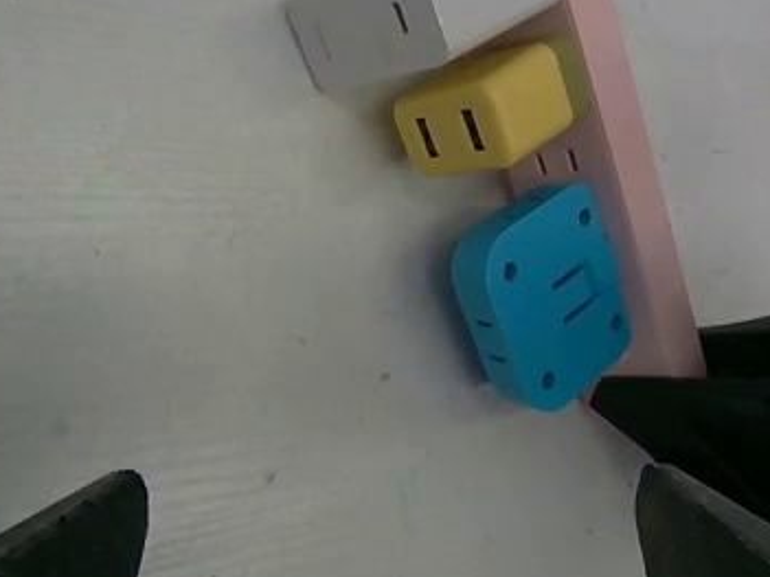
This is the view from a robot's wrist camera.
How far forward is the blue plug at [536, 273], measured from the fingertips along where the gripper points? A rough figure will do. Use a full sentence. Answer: In the gripper's forward direction, the gap from the tips to the blue plug at [536, 273] measures 11 centimeters.
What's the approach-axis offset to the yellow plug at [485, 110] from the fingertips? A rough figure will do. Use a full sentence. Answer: Along the tool axis, the yellow plug at [485, 110] sits beyond the tool tip by 12 centimeters.
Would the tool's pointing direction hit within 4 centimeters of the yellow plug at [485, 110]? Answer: Yes
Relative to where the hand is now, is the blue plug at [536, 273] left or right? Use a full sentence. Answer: In this image, the blue plug at [536, 273] sits on the gripper's right.
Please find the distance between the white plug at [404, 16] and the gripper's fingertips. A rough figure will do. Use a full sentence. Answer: Measured at the fingertips, my distance to the white plug at [404, 16] is 13 centimeters.
